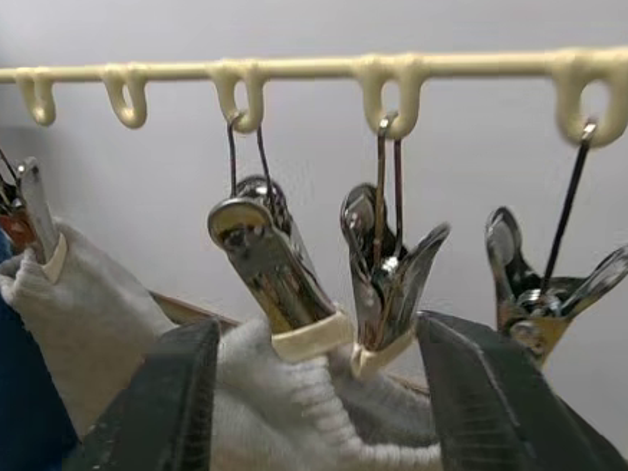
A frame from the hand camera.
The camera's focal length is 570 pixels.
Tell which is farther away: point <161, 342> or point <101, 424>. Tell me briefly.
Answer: Point <161, 342> is deeper.
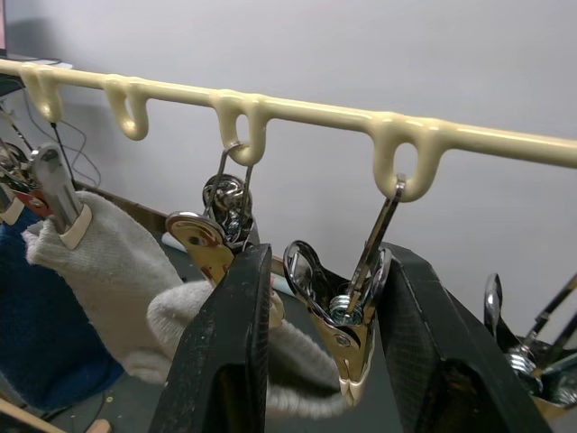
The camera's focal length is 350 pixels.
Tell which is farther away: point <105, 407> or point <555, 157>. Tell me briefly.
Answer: Point <105, 407> is deeper.
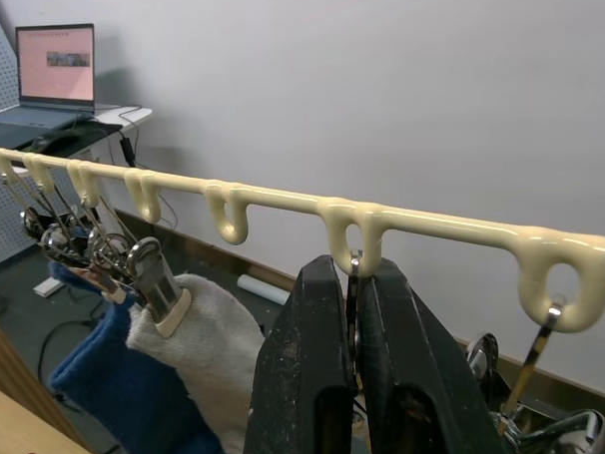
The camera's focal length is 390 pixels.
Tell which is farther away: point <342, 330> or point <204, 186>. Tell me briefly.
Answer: Point <204, 186> is deeper.
